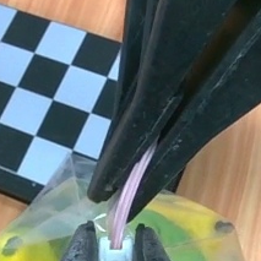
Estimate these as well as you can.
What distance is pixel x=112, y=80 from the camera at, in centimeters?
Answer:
Maybe 45.8 centimeters.
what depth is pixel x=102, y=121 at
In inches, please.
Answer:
It's roughly 17.5 inches from the lens.
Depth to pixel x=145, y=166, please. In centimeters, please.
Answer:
14.5 centimeters from the camera.
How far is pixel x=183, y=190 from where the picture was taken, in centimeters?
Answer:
45.3 centimeters from the camera.
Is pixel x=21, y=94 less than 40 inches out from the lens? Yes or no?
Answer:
Yes.
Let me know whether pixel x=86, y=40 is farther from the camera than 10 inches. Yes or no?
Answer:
Yes.
